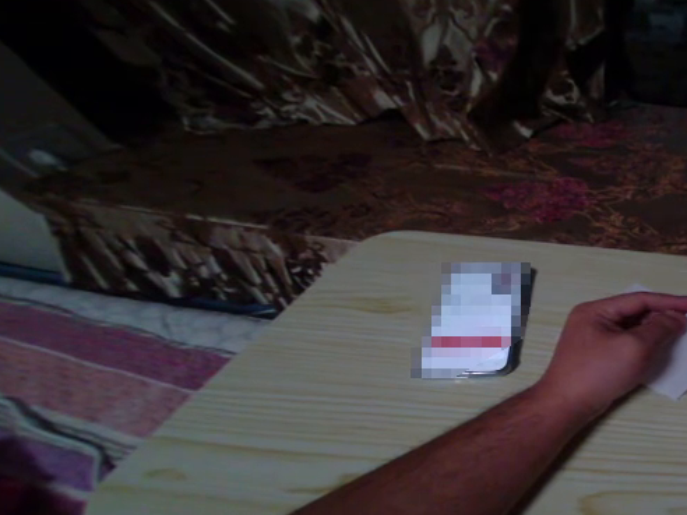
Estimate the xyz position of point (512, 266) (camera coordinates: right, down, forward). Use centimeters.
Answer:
(13.4, 0.5, 43.0)

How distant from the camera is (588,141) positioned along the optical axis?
105.2 cm

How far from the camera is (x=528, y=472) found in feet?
0.778

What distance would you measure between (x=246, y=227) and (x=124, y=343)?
1.028ft

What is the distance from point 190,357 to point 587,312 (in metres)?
0.798

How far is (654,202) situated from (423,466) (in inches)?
31.49

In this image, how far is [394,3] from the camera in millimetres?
1153

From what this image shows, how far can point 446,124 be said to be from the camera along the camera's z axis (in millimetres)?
1151

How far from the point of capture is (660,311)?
24.6cm

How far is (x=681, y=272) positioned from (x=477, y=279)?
0.206 meters

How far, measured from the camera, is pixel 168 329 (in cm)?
104.3

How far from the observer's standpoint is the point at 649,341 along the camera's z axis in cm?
22.3

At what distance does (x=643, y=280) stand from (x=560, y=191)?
0.563 metres

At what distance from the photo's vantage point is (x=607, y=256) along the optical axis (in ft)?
1.379

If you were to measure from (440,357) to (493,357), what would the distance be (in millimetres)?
42

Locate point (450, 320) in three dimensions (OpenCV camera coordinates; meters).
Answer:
(0.078, 0.073, 0.435)

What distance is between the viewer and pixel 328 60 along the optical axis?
1.243m

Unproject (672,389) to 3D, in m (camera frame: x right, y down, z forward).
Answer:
(0.208, 0.126, 0.262)
